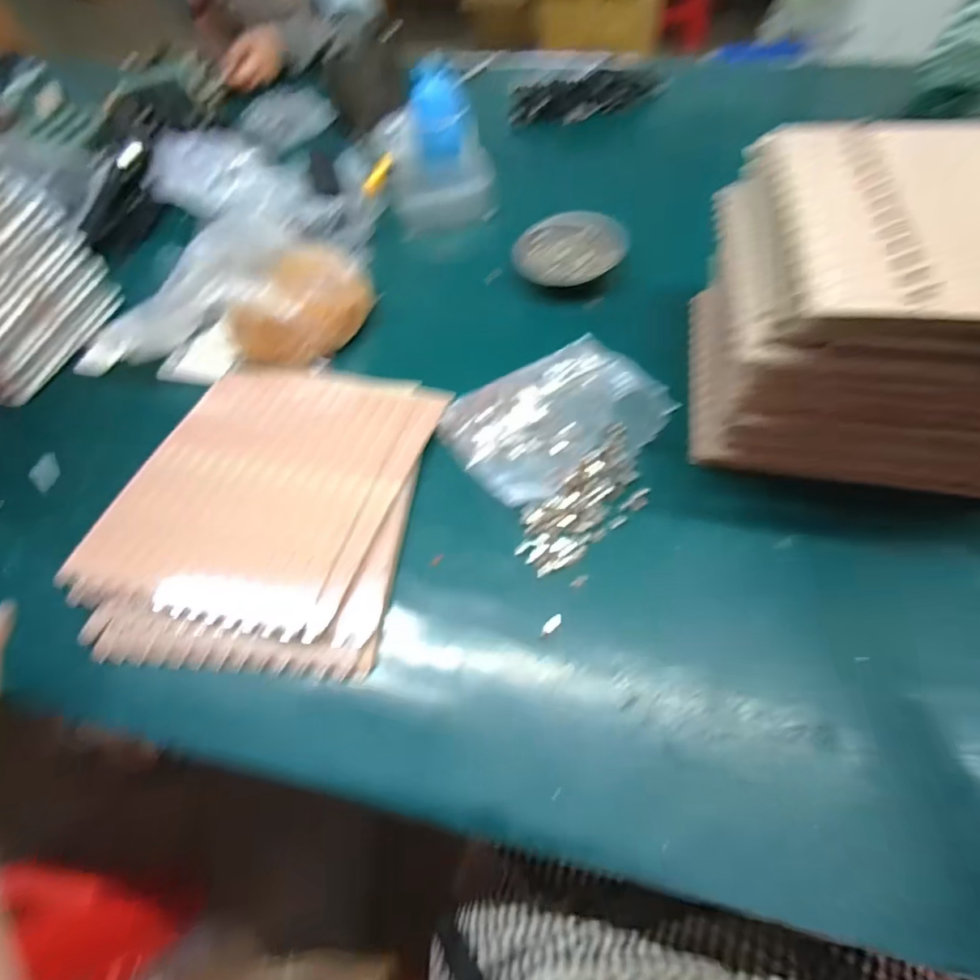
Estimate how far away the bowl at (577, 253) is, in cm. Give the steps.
Endpoints: (515, 268), (627, 231)
Physical size: about 15.2 cm
Size in the image = sqrt((627 - 515)^2 + (268 - 231)^2) = 118 px
Focal length: about 530 px
Depth = focal length * physical size / size in the image = 530 * 15.2 / 118 = 68.3 cm
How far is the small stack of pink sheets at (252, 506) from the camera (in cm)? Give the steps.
Endpoints: (58, 571), (395, 571)
Physical size: about 33.0 cm
Size in the image = 395 - 58 = 337 px
Depth = focal length * physical size / size in the image = 530 * 33.0 / 337 = 51.9 cm
